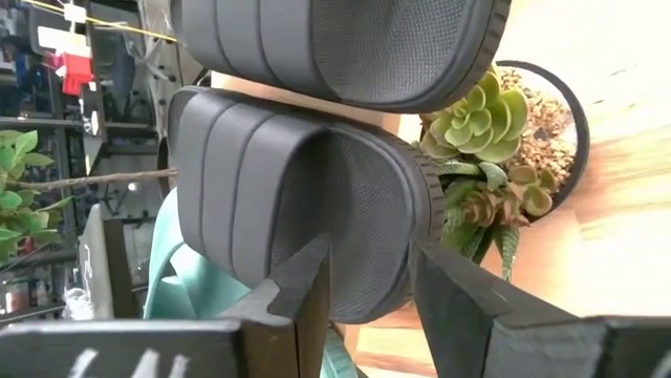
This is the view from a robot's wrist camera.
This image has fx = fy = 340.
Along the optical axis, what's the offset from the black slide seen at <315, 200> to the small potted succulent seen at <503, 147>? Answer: 5.5 centimeters
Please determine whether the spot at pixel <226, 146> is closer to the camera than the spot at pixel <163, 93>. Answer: yep
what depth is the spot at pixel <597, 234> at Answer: 22.0 centimeters
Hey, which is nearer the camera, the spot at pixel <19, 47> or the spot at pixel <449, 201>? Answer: the spot at pixel <449, 201>
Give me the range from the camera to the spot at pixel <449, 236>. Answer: 19.5 centimeters
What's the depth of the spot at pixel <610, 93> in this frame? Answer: 21.0 centimeters
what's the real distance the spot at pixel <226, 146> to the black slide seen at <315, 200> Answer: 4.2 centimeters
